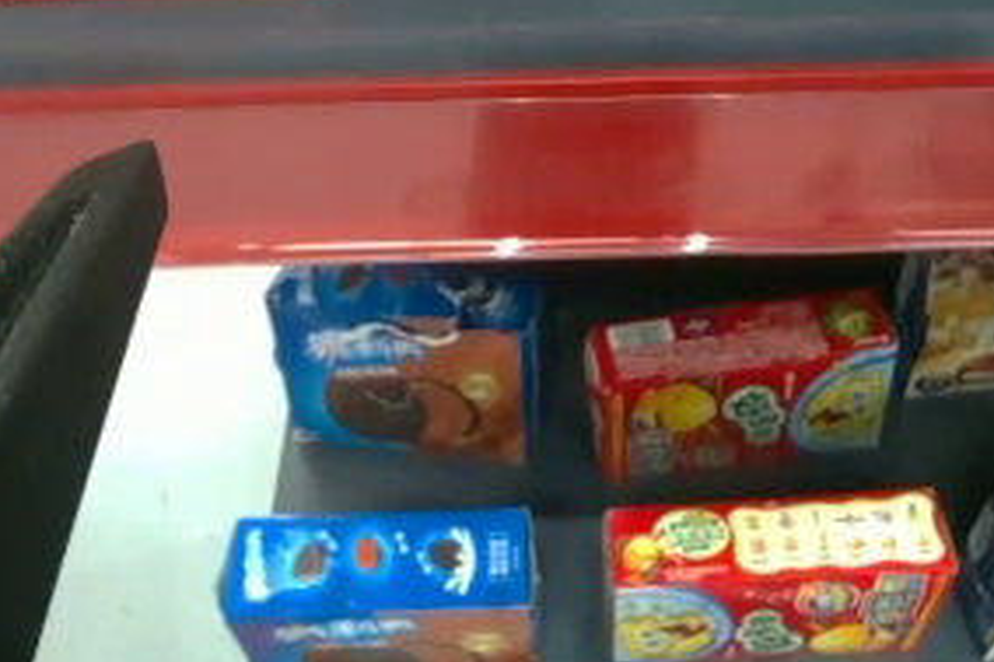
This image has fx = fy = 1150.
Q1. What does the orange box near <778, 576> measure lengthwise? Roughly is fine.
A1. Around 6 inches.

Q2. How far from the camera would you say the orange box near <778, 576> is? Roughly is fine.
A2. Around 19 inches.

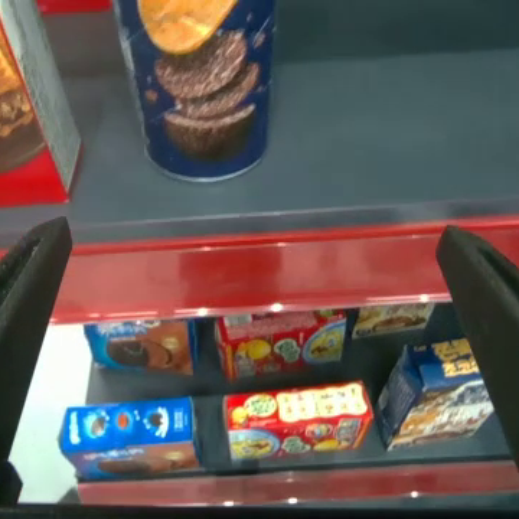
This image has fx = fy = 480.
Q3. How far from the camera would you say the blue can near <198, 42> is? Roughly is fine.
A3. Around 7 inches.

